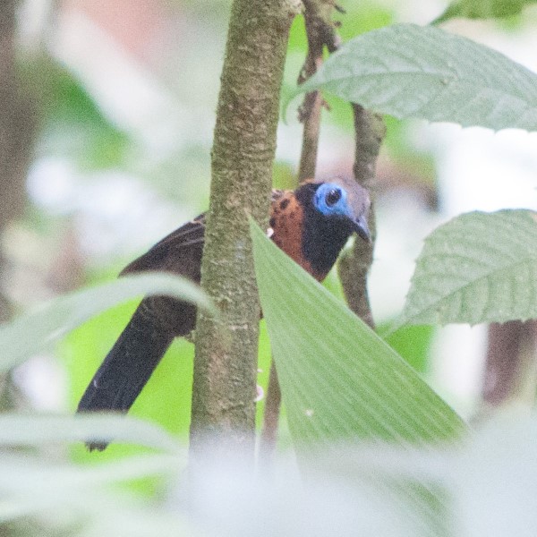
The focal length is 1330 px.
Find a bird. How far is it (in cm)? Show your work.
Pixel: (182, 255)
Opposite edges: (77, 408), (356, 183)
Size in pixels = √((356 − 77)² + (408 − 183)²) = 358 px
Actual size ≈ 17.5 cm
Distance = focal length × actual size ÷ size in pixels = 1330 × 17.5 ÷ 358 = 65.0 cm
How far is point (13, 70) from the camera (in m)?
0.766
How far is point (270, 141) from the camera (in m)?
0.427
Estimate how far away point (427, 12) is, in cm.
85.6
